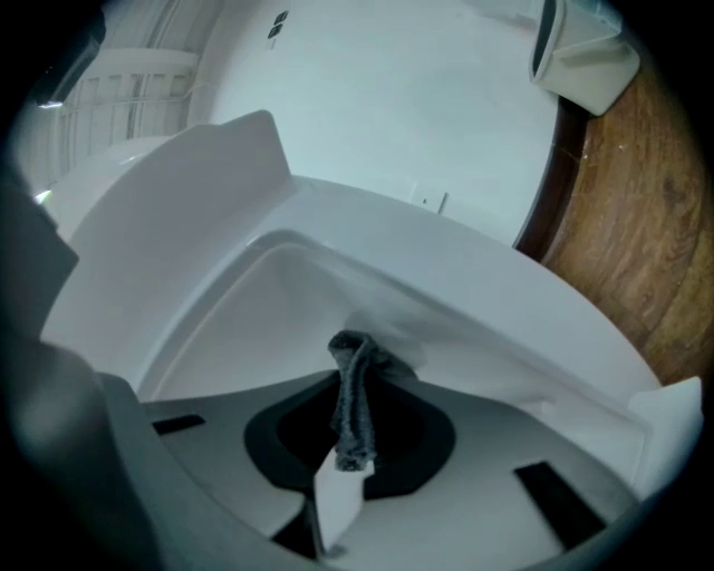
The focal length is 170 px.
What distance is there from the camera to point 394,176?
451 millimetres

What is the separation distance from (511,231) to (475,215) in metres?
0.112

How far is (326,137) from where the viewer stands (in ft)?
1.594

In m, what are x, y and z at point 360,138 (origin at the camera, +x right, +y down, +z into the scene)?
(0.010, -0.462, 0.439)

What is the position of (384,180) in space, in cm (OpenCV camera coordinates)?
(8.2, -32.1, 47.0)

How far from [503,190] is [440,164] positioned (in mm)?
185

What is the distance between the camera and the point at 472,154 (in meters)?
0.325

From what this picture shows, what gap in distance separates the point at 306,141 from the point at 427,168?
47.7cm

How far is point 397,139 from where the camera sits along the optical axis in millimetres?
396

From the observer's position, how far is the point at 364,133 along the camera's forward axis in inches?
16.79

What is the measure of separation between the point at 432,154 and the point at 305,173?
1.560 feet

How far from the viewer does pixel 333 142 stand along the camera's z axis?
0.484 metres

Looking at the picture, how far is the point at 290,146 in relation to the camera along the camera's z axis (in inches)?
22.24

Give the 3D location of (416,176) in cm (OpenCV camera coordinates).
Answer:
(16.9, -30.7, 42.2)

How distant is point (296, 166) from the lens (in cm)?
59.3

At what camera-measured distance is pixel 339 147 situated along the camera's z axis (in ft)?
1.586

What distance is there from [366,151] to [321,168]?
18.8 centimetres
